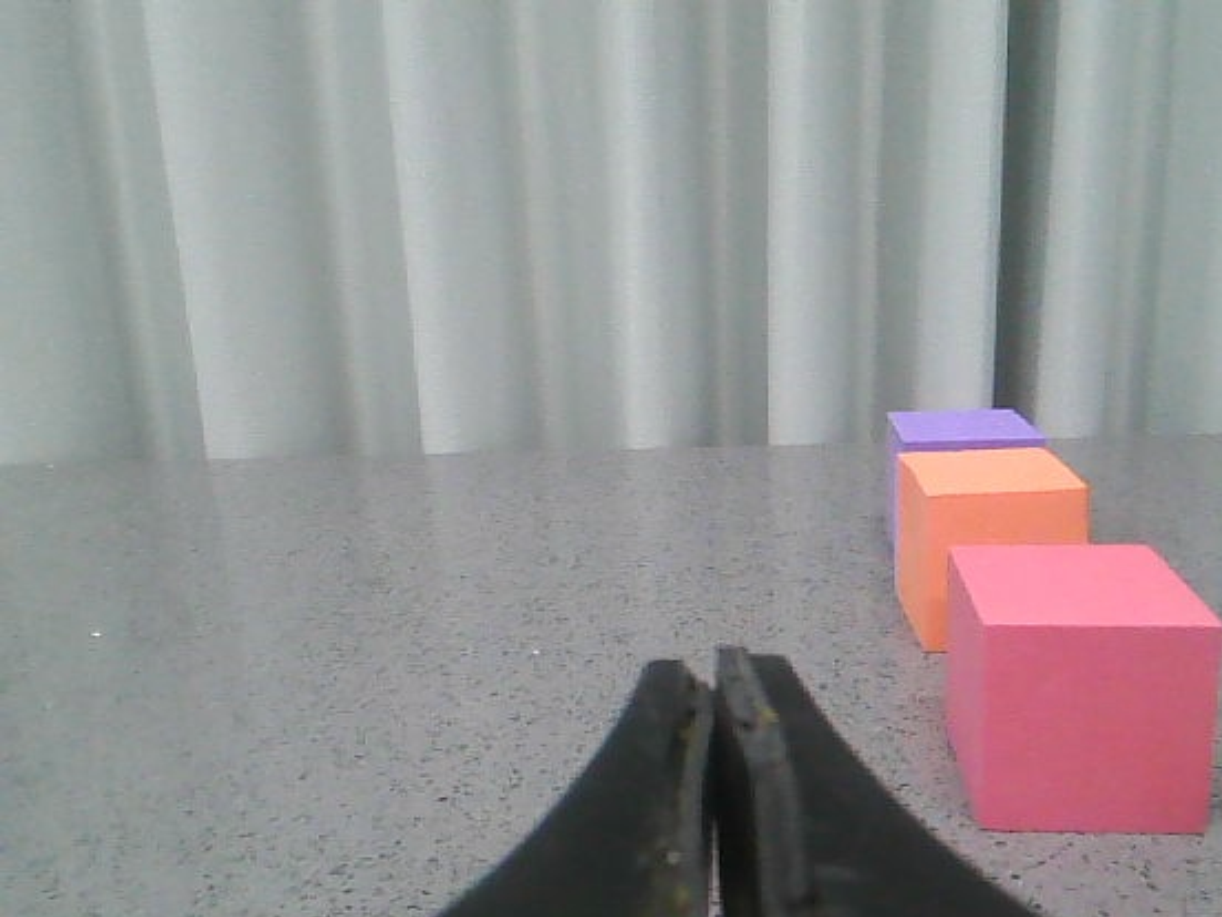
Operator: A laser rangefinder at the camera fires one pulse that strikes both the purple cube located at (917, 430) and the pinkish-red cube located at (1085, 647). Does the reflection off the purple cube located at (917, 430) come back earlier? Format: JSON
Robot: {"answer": "no"}
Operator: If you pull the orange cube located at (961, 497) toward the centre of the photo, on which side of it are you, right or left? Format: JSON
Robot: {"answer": "left"}
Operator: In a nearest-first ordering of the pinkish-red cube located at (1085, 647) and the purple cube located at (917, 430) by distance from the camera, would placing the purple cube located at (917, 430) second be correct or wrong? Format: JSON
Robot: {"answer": "correct"}
